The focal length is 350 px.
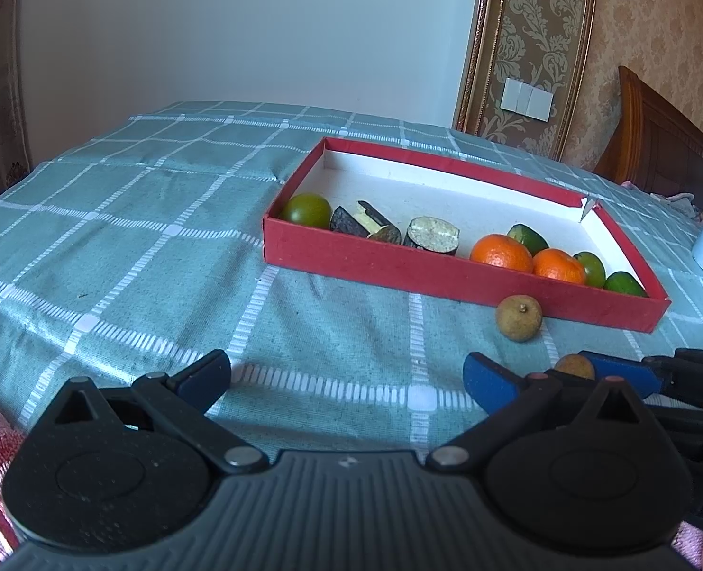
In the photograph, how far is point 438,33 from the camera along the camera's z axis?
69.3 centimetres

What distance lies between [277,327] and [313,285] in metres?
0.041

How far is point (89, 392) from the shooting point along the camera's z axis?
73 mm

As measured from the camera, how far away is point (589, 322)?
0.703ft

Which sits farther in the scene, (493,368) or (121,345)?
(121,345)

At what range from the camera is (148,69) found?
25.72 inches

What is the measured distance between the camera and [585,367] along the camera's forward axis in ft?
0.507

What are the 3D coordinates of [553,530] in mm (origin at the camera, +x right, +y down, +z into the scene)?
(31, 38, 38)

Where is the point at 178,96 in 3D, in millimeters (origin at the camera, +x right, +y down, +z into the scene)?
(-437, -470, 718)

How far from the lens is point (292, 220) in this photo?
21.9cm

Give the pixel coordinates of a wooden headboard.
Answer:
[661,144]

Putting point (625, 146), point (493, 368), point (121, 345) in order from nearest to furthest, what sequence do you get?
point (493, 368) < point (121, 345) < point (625, 146)

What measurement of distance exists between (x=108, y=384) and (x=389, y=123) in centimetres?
58.6

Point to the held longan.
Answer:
[575, 366]

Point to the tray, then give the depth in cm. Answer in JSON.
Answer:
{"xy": [406, 267], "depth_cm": 20.4}

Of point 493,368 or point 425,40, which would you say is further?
point 425,40

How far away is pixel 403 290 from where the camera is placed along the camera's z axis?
218 millimetres

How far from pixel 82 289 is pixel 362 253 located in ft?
0.589

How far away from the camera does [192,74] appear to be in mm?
692

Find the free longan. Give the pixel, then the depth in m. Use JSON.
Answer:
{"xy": [519, 317], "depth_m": 0.181}

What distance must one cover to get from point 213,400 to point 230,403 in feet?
0.075
